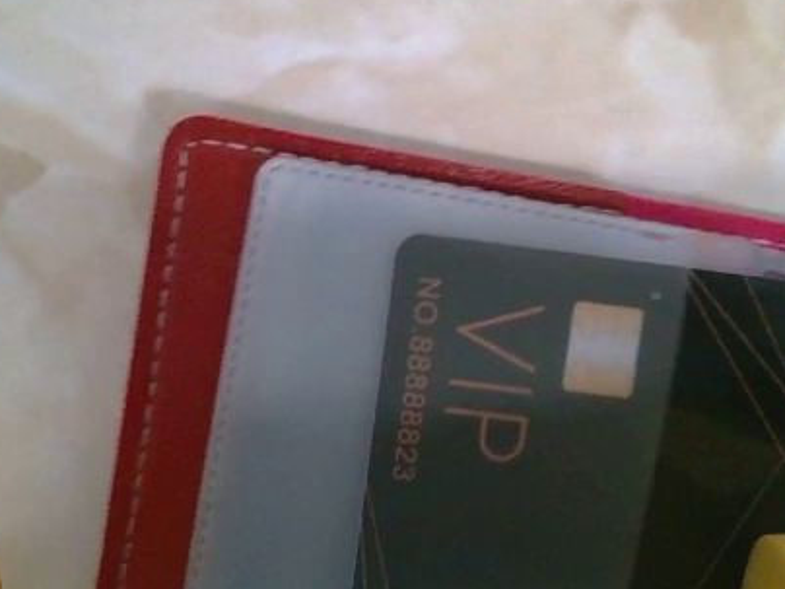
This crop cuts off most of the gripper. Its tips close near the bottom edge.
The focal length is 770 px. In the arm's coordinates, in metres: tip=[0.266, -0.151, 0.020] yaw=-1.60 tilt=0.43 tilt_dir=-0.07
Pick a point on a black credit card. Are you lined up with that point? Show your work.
Black credit card: at (531, 498)
Where the gripper would land: (368, 567)
Offset right in the picture ≈ 0.020 m
Offset up in the picture ≈ 0.009 m
Picture right, in the arm's axes = (cos(yaw), sin(yaw)) = (cos(-1.60), sin(-1.60)) = (-0.029, -1.000)
Picture up, in the arm's axes = (-sin(yaw), cos(yaw)) = (1.000, -0.029)
Move = offset right * picture right + offset up * picture up = 0.020 * (-0.029, -1.000) + 0.009 * (1.000, -0.029) = (0.008, -0.020) m
New position = tip + move = (0.266, -0.151) + (0.008, -0.020) = (0.274, -0.171) m
Length of the move = sqrt(0.008^2 + (-0.020)^2) = 0.022 m
Lined up (within 0.02 m)? 0.022 >= 0.02, so no
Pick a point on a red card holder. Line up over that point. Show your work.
Red card holder: at (152, 457)
Where the gripper would land: (368, 567)
Offset right in the picture ≈ -0.027 m
Offset up in the picture ≈ 0.012 m
Picture right, in the arm's axes = (cos(yaw), sin(yaw)) = (cos(-1.60), sin(-1.60)) = (-0.029, -1.000)
Picture up, in the arm's axes = (-sin(yaw), cos(yaw)) = (1.000, -0.029)
Move = offset right * picture right + offset up * picture up = -0.027 * (-0.029, -1.000) + 0.012 * (1.000, -0.029) = (0.013, 0.027) m
New position = tip + move = (0.266, -0.151) + (0.013, 0.027) = (0.279, -0.124) m
Length of the move = sqrt(0.013^2 + 0.027^2) = 0.030 m
Lined up already (within 0.02 m)? 0.030 >= 0.02, so no
